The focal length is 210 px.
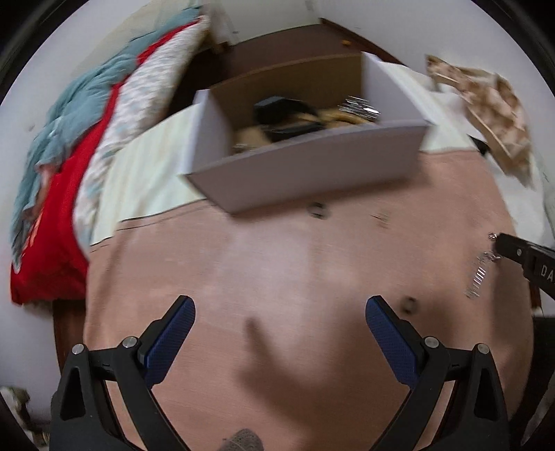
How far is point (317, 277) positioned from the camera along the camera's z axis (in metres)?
0.160

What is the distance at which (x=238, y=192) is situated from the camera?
0.164 meters

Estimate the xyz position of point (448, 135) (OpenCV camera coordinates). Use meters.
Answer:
(0.198, -0.117, 0.168)

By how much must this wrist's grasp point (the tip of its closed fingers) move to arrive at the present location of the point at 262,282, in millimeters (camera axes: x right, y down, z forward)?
(-13, 3, 39)

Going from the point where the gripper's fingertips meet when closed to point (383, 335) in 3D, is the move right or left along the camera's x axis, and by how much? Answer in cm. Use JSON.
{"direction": "right", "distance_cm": 5.0}

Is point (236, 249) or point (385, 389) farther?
point (236, 249)

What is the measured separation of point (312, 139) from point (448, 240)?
0.464 ft

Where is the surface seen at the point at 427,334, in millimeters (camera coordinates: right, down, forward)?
(115, 77, 122)

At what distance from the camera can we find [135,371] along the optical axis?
4.8cm

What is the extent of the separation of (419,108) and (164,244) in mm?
267

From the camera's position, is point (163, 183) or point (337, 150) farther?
point (163, 183)

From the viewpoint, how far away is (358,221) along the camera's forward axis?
0.166 metres

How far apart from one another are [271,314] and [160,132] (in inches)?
13.35

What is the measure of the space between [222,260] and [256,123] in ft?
0.533

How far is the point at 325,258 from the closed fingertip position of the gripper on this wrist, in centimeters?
5.2

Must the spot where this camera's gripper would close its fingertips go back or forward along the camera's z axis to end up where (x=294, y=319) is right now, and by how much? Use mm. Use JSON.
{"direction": "forward", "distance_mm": 23}

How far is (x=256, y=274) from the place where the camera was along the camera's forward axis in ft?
0.567

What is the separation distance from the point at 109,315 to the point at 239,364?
19.4cm

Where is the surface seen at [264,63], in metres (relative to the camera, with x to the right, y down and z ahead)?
(-0.102, -1.177, 1.101)

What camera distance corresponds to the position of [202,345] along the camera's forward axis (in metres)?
0.162

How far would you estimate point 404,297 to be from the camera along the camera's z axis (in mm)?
137

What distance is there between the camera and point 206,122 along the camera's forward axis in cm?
16.9

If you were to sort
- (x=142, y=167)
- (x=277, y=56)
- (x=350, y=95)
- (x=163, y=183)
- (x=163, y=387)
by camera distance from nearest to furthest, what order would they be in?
(x=163, y=387)
(x=350, y=95)
(x=163, y=183)
(x=142, y=167)
(x=277, y=56)

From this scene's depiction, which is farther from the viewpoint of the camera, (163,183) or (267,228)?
(163,183)

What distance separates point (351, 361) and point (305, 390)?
42 mm

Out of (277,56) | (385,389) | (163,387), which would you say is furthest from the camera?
(277,56)

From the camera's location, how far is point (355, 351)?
13.4 centimetres
